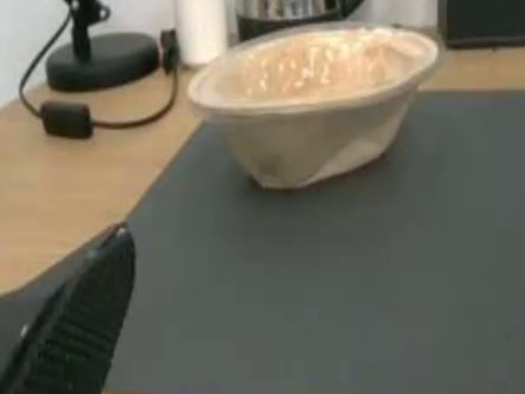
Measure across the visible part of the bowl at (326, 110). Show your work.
True span ≈ 12.9 cm
Opposite edges: (299, 29), (347, 171)
Apparent span = sqrt((347 - 299)^2 + (171 - 29)^2) = 150 px
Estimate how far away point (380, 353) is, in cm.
27.3
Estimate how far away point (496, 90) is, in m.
0.596
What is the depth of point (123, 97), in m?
0.667
